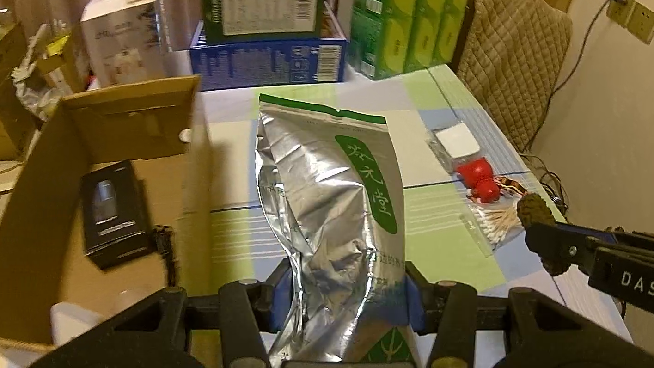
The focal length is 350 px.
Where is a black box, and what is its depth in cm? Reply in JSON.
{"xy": [113, 201], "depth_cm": 33.7}
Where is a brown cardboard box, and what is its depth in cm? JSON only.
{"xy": [131, 125], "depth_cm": 39.7}
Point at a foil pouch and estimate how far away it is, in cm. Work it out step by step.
Location: (326, 165)
Endpoints: (275, 234), (403, 224)
Span in the image = √((403 − 275)² + (234 − 224)²) = 128 px
Actual span ≈ 5.5 cm
Distance from the camera = focal length × actual span / span in the image = 350 × 5.5 / 128 = 15.0 cm
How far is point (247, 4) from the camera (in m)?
0.476
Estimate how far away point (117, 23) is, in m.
0.425
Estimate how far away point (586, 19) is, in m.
0.748
